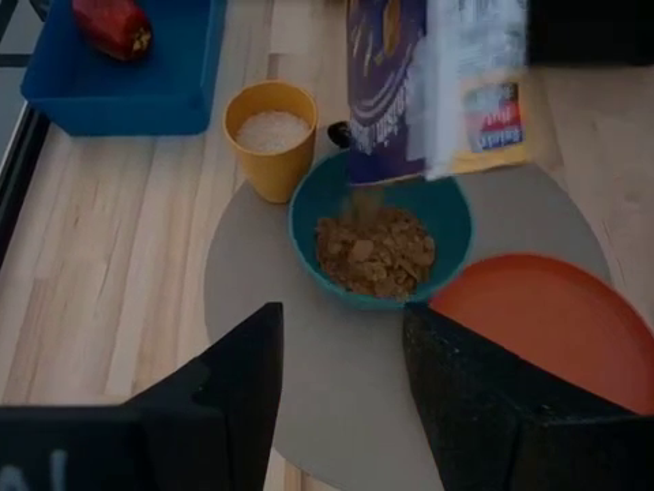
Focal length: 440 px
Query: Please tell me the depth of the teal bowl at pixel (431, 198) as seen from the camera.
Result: Roughly 39.4 cm
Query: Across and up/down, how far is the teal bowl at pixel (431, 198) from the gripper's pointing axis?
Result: Right 9.6 cm, then down 3.6 cm
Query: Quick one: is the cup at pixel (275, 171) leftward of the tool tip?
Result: Yes
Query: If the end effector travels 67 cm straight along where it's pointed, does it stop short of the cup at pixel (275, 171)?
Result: No
